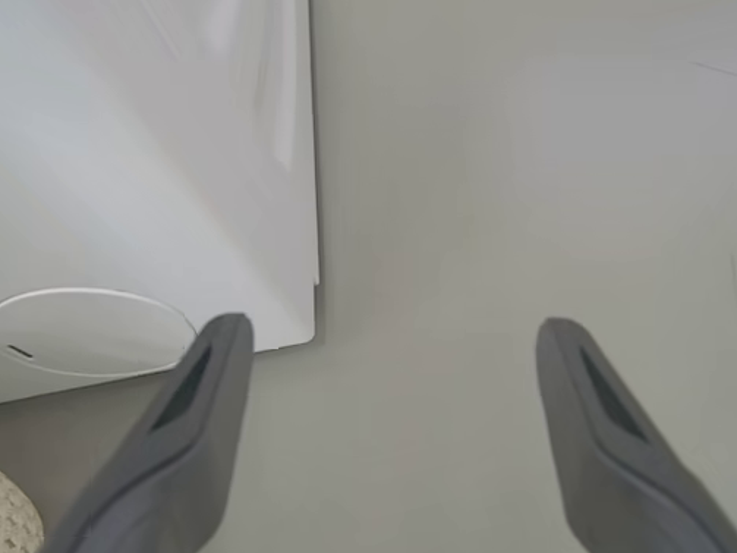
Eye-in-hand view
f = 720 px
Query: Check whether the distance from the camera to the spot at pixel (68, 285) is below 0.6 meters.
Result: Yes
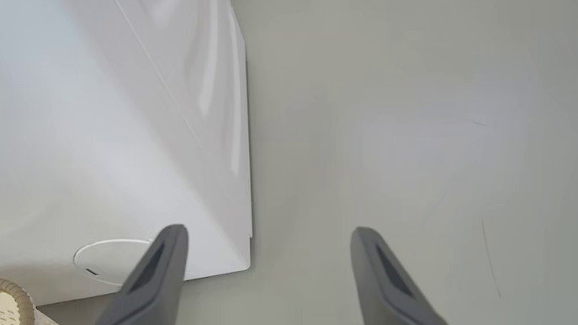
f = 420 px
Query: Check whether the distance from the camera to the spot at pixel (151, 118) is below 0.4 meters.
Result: Yes
